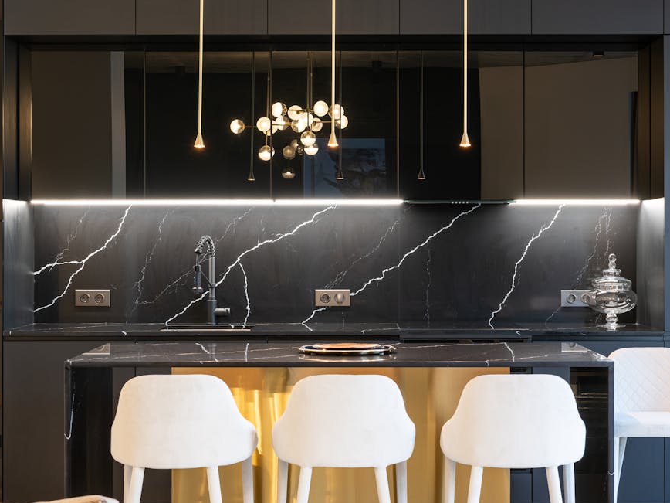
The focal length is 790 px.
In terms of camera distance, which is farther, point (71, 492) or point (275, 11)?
point (275, 11)

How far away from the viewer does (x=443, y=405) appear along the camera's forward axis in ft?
9.65

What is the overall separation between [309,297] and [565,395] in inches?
83.8

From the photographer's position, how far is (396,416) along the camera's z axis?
2.53 m

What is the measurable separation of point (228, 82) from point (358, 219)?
104 centimetres

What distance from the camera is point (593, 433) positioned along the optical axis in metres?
2.91

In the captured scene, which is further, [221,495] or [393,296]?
[393,296]

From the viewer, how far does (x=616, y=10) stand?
3.92 metres

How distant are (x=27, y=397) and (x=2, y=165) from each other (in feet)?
3.76

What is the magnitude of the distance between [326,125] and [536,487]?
208 centimetres

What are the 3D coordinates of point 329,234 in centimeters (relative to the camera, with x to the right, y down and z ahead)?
(-3, -10, 447)

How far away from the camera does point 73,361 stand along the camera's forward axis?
272 cm

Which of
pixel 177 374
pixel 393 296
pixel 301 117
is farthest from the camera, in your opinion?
pixel 393 296

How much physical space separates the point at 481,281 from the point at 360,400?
209 centimetres

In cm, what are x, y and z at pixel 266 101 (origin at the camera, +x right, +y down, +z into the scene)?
(-36, -78, 413)

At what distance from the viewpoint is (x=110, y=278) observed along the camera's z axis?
4451 millimetres

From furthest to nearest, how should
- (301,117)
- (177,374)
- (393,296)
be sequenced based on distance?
1. (393,296)
2. (301,117)
3. (177,374)

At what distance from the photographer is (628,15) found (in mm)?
3920

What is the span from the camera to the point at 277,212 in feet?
14.7

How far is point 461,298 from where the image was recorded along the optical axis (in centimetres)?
443

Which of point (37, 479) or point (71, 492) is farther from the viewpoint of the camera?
point (37, 479)

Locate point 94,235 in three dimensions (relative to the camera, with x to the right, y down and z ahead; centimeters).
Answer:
(-135, -9, 445)

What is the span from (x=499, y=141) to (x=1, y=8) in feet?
8.51
